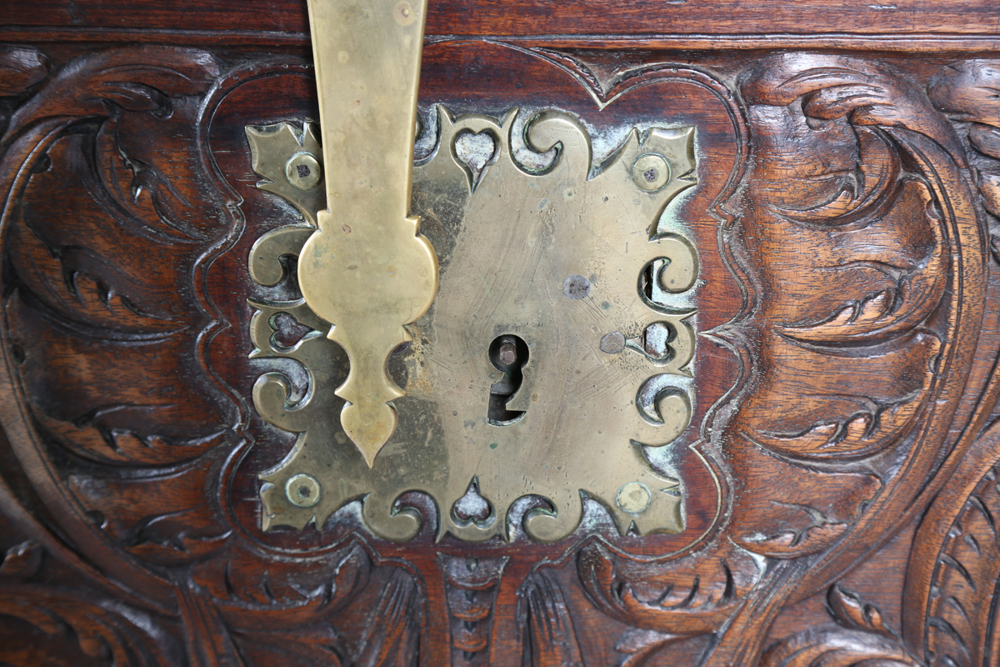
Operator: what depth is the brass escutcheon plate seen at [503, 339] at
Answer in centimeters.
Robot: The brass escutcheon plate seen at [503, 339] is at a depth of 27 cm.
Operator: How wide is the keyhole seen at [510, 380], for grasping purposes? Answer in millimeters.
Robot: To fit around the keyhole seen at [510, 380], the fingers should spread 10 mm.
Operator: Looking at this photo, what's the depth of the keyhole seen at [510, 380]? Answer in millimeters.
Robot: The z-distance from the camera to the keyhole seen at [510, 380] is 276 mm.
